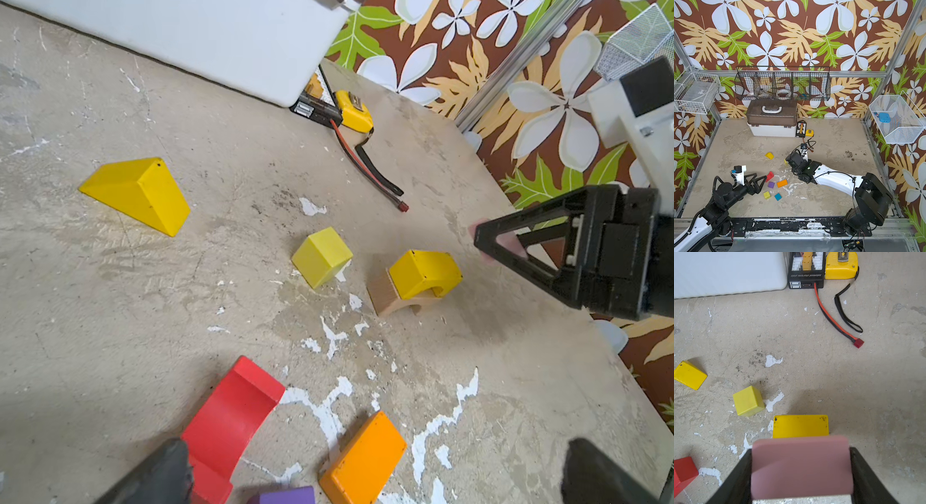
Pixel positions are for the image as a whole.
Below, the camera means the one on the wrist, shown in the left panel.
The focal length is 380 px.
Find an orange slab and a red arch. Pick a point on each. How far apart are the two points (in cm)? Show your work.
Orange slab: pixel (364, 467), depth ~ 22.5 cm
Red arch: pixel (229, 428), depth ~ 19.3 cm
Offset across the image ~ 7.6 cm
Depth offset = 22.5 - 19.3 = 3.2 cm
Total distance = sqrt(offset across the image**2 + depth offset**2) = sqrt(7.6**2 + 3.2**2) = 8.2 cm
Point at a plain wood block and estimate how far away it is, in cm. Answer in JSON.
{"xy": [383, 294], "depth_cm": 32.5}
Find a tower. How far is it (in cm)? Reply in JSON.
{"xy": [424, 274], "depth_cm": 30.3}
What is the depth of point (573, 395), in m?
0.467
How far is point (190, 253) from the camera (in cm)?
25.2
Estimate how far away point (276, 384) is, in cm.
20.3
